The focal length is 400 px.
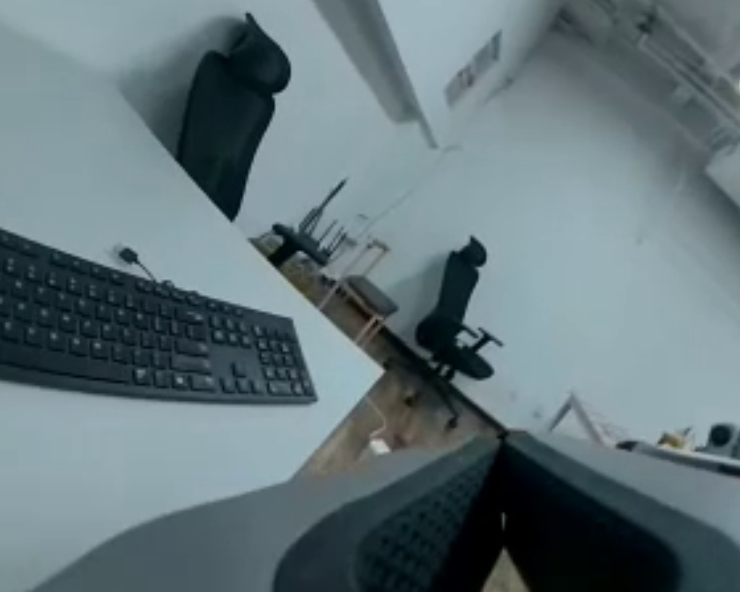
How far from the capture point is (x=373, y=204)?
3013 millimetres

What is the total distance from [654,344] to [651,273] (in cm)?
61.2

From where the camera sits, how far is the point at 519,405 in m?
3.047

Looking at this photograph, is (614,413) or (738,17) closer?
(738,17)

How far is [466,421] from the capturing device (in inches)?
114.11

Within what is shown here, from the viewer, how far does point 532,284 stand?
2.950m

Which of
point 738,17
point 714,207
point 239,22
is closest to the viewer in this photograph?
point 239,22

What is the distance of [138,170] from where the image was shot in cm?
68.5

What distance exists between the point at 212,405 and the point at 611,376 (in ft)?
10.677

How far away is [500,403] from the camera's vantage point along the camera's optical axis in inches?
121.34

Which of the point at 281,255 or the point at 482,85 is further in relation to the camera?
the point at 482,85

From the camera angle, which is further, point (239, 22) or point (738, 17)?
point (738, 17)

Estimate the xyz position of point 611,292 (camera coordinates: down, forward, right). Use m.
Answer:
(-0.003, 2.788, 1.902)

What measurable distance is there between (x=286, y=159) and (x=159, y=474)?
174.5cm

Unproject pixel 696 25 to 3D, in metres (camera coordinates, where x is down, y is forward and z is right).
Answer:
(-1.805, 1.668, 2.016)

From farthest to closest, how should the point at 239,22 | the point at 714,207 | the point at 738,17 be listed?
the point at 714,207 → the point at 738,17 → the point at 239,22

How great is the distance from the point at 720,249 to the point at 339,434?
128.83 inches

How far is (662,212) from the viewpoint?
8.605 ft

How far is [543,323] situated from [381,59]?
225.4 centimetres

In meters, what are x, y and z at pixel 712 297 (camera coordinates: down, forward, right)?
(0.073, 2.547, 2.824)

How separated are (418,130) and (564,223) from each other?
53.43 inches

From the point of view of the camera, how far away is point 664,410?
272.7cm

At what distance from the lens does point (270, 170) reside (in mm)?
1825
